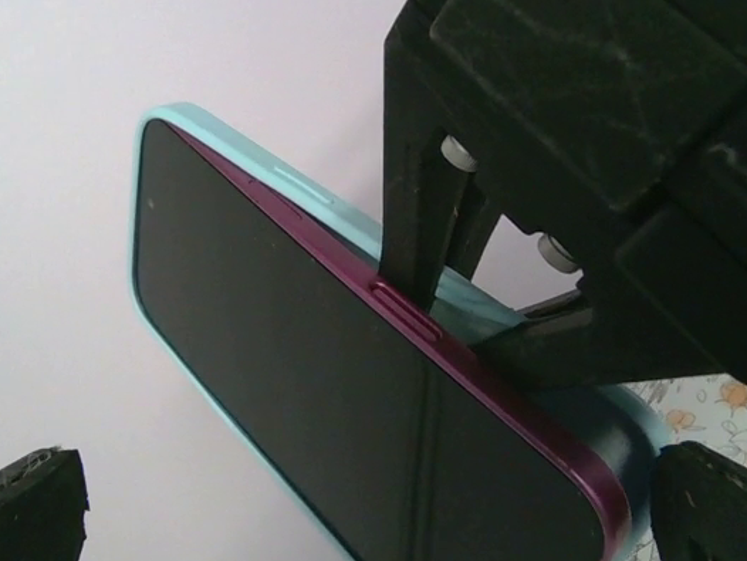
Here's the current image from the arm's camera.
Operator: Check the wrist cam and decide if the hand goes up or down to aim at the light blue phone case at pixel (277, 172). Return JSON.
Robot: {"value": "up"}
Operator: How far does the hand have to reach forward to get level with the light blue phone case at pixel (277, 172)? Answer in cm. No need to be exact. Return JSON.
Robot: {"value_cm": 7}
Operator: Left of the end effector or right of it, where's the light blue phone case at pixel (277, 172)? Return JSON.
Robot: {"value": "left"}
